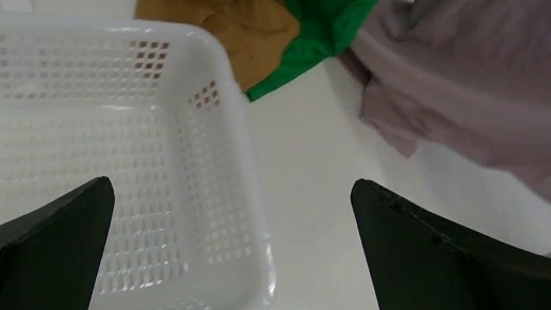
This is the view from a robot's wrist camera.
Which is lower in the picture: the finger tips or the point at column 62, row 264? The point at column 62, row 264
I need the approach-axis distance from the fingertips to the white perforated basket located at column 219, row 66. Around 21.3cm
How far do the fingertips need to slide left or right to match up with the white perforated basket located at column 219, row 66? Left: 1.9cm
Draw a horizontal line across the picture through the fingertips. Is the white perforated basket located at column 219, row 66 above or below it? Above
